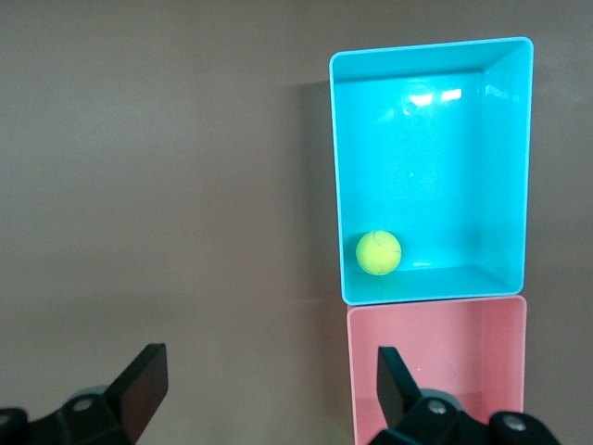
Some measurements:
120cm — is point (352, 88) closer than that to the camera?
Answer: Yes.
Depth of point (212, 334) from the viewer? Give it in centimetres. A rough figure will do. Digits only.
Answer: 60
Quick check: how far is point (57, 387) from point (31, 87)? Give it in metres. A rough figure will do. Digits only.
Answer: 0.50
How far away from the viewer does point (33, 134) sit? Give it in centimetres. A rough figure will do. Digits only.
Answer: 55
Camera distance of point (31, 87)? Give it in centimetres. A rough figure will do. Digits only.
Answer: 54
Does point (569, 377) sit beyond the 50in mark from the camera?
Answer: No.
